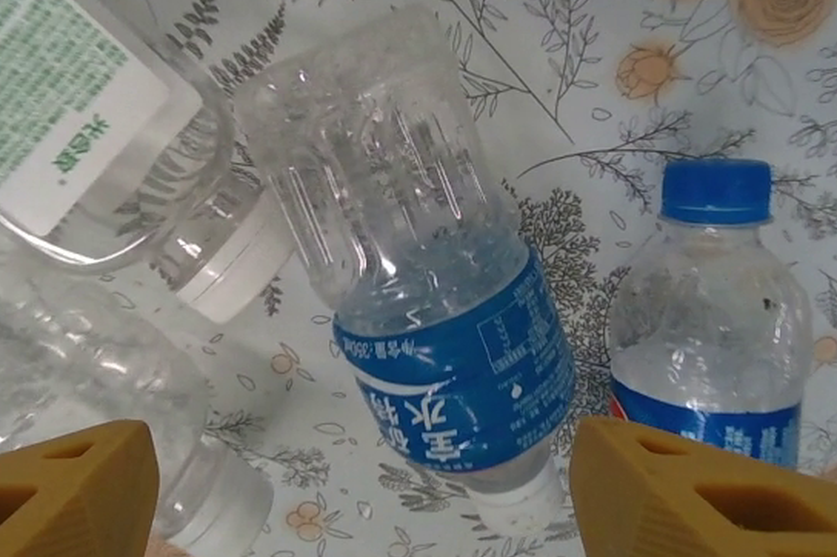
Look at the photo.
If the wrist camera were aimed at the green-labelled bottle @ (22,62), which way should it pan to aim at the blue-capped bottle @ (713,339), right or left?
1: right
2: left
1

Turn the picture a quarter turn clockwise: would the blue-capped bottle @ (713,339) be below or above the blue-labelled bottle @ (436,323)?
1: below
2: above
1

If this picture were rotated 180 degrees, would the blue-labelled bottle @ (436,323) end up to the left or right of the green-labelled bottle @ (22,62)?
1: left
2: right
1

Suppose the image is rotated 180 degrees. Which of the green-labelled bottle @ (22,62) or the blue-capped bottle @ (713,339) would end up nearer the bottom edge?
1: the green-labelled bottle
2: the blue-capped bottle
1

